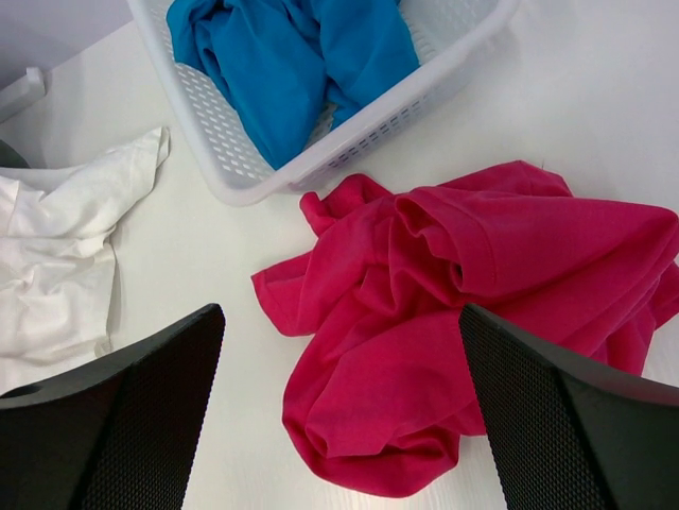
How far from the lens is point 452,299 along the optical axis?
0.286m

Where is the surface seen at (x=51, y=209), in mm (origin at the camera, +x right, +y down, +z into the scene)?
(-327, -56, 459)

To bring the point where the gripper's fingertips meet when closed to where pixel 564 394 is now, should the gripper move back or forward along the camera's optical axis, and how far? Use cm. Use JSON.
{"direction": "back", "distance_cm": 6.9}

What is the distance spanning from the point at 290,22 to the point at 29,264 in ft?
1.309

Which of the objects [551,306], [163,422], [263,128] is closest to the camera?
[163,422]

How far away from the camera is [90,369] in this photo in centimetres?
9.0

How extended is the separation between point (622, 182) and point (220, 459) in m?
0.418

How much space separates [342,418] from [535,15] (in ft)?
1.226

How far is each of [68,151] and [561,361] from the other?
2.140 ft

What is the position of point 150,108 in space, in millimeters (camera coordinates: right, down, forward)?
(-242, -188, 516)

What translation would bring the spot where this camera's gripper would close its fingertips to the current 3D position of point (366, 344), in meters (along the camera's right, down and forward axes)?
(0.018, 0.041, 0.148)

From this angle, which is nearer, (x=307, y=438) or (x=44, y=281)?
(x=307, y=438)

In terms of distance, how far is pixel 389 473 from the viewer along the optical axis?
30.0cm

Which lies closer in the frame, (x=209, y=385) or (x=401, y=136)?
(x=209, y=385)

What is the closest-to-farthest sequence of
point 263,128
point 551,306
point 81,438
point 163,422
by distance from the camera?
point 81,438, point 163,422, point 551,306, point 263,128

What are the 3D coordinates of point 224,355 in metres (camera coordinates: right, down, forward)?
(-0.118, 0.094, 0.408)

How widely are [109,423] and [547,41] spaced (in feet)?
1.358

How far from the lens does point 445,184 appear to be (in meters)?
0.339

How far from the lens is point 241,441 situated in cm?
38.4

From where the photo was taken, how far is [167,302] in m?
0.447

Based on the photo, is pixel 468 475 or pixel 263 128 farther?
pixel 263 128

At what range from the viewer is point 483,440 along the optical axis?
31.3 centimetres

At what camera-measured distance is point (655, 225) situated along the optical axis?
0.223 m

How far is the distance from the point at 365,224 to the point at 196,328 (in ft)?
0.709

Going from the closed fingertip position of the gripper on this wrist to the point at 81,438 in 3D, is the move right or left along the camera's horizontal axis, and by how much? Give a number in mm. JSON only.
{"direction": "left", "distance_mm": 44}

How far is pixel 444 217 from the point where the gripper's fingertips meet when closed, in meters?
0.150

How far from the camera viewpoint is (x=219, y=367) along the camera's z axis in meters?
0.408
